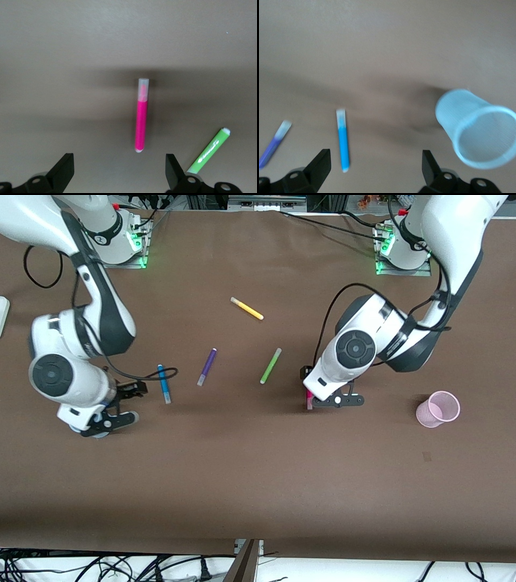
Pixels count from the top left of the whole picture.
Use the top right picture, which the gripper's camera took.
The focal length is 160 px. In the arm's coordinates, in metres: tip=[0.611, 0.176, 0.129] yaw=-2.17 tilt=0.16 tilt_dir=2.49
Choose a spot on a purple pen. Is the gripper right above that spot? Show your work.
Purple pen: pixel (275, 144)
Going straight down, the gripper lands at: (382, 109)
Offset right in the image: about -0.211 m
Offset up in the image: about -0.068 m
Image right, in the arm's axes = (cos(yaw), sin(yaw)) = (cos(-2.17), sin(-2.17)) = (-0.564, -0.826)
Image up, in the arm's axes = (-sin(yaw), cos(yaw)) = (0.826, -0.564)
Move = offset right * image right + offset up * image up = -0.211 * (-0.564, -0.826) + (-0.068) * (0.826, -0.564) = (0.063, 0.213) m
Goal = tip + move = (0.611, 0.176) + (0.063, 0.213) = (0.674, 0.389) m
Length of the move = sqrt(0.063^2 + 0.213^2) = 0.222 m
Lined up (within 0.02 m)? 0.222 >= 0.02, so no
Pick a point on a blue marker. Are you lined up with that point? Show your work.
Blue marker: pixel (342, 141)
Going straight down, the gripper lands at: (382, 109)
Offset right in the image: about -0.079 m
Offset up in the image: about -0.063 m
Image right, in the arm's axes = (cos(yaw), sin(yaw)) = (cos(-2.17), sin(-2.17)) = (-0.564, -0.826)
Image up, in the arm's axes = (-sin(yaw), cos(yaw)) = (0.826, -0.564)
Move = offset right * image right + offset up * image up = -0.079 * (-0.564, -0.826) + (-0.063) * (0.826, -0.564) = (-0.007, 0.101) m
Goal = tip + move = (0.611, 0.176) + (-0.007, 0.101) = (0.604, 0.277) m
Length of the move = sqrt((-0.007)^2 + 0.101^2) = 0.101 m
Lined up (within 0.02 m)? 0.101 >= 0.02, so no
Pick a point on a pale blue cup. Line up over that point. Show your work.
Pale blue cup: pixel (477, 128)
Going straight down, the gripper lands at: (382, 109)
Offset right in the image: about 0.171 m
Offset up in the image: about -0.029 m
Image right, in the arm's axes = (cos(yaw), sin(yaw)) = (cos(-2.17), sin(-2.17)) = (-0.564, -0.826)
Image up, in the arm's axes = (-sin(yaw), cos(yaw)) = (0.826, -0.564)
Move = offset right * image right + offset up * image up = 0.171 * (-0.564, -0.826) + (-0.029) * (0.826, -0.564) = (-0.120, -0.125) m
Goal = tip + move = (0.611, 0.176) + (-0.120, -0.125) = (0.491, 0.051) m
Length of the move = sqrt((-0.120)^2 + (-0.125)^2) = 0.173 m
Lined up to begin with (within 0.02 m)? 0.173 >= 0.02, so no
